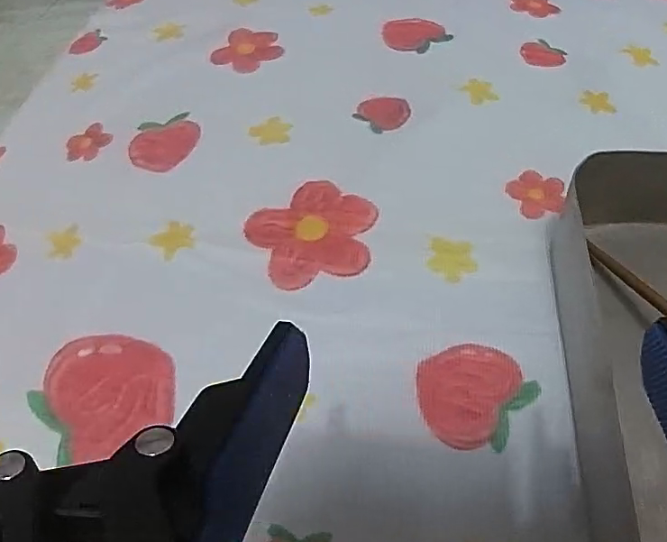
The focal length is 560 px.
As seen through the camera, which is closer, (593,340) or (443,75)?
(593,340)

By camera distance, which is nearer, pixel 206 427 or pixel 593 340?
pixel 206 427

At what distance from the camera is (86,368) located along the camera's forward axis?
0.835ft

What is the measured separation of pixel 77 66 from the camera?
408 millimetres

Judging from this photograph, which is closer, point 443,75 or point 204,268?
point 204,268

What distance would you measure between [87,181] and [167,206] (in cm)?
6.7

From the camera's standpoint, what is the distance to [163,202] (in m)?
0.311

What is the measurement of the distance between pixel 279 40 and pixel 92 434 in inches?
11.98

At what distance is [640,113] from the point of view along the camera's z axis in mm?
320

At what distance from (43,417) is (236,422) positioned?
202 mm

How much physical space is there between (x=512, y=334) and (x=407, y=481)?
3.30 inches

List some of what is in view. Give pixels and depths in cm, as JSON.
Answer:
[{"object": "strawberry-print cloth", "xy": [388, 78], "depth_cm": 35.8}]

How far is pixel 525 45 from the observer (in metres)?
0.372

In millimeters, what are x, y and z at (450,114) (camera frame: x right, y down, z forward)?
(72, -97, 331)

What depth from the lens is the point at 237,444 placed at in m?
0.091

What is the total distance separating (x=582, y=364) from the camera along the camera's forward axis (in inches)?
8.01

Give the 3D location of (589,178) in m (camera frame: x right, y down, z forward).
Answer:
(0.119, -0.042, 0.236)

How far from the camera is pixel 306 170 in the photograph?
31.5 cm
